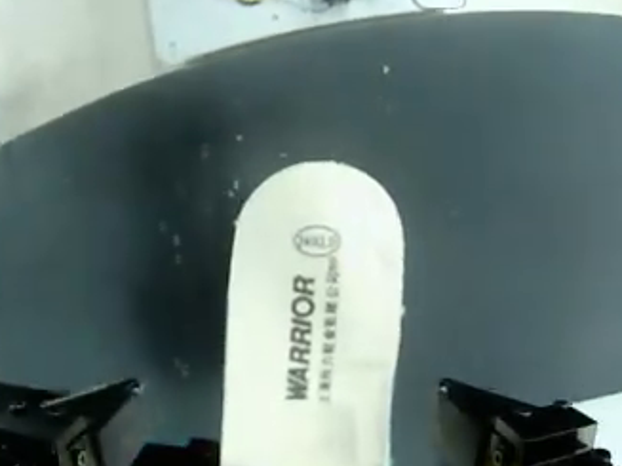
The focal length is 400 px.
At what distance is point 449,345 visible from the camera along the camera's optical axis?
12.88 inches

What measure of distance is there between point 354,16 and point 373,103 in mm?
709

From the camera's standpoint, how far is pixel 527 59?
26.3 cm

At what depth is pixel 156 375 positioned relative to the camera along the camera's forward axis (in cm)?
37.3

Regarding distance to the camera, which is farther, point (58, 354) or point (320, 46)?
point (58, 354)

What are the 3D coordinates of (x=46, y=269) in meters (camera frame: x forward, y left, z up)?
(0.360, 0.280, -0.036)

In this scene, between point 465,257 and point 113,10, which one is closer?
point 465,257

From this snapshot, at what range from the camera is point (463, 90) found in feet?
0.91

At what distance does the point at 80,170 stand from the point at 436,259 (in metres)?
0.32

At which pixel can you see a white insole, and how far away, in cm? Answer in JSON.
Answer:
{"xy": [314, 354], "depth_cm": 15.0}

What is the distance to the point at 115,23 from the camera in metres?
1.00

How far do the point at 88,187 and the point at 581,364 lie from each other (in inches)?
19.84

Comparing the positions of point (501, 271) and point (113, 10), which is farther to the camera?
point (113, 10)

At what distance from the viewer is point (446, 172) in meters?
0.29

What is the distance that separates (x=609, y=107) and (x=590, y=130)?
3.1cm

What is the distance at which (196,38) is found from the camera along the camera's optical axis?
912mm

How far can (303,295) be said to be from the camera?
0.15 metres

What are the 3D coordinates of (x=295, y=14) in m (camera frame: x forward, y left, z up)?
(0.872, 0.030, 0.530)
